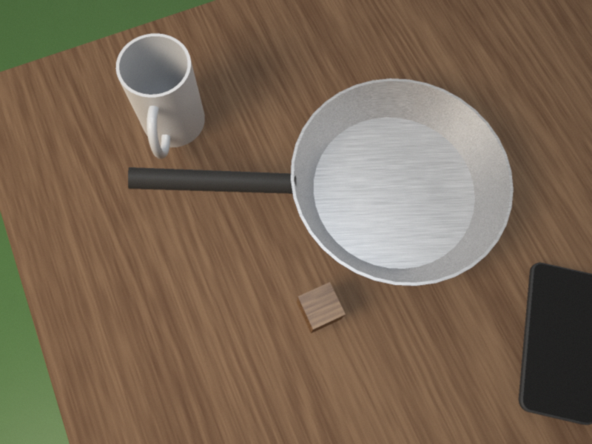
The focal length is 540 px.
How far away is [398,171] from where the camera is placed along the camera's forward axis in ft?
2.051

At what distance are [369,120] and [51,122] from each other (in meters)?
0.376

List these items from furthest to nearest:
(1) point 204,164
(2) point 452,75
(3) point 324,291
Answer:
(2) point 452,75
(1) point 204,164
(3) point 324,291

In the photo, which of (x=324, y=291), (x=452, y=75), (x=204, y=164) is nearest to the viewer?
(x=324, y=291)

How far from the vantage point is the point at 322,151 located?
0.627m

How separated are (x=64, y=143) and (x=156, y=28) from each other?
187mm

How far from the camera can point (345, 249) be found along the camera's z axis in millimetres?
594

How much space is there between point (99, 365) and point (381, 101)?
424 millimetres

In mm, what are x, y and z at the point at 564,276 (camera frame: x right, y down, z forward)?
(294, 59, 589)

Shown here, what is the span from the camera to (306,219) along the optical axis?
1.851 ft

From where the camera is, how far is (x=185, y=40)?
0.675m

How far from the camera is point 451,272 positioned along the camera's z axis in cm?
55.2

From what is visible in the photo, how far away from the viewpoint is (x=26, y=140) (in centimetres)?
62.5

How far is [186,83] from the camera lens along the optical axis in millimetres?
538

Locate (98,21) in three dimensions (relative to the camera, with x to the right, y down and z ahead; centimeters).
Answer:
(-59.4, -60.0, 161.5)

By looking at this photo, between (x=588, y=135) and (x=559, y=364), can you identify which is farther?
(x=588, y=135)

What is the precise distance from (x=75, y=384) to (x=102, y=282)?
0.106m

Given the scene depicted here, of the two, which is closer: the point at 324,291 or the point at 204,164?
the point at 324,291

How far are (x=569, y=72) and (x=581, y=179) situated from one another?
0.146 metres

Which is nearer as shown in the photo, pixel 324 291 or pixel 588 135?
pixel 324 291

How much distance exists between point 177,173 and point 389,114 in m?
0.263

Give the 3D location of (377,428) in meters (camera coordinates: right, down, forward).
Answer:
(0.081, 0.208, 0.541)

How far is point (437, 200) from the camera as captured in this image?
2.020ft
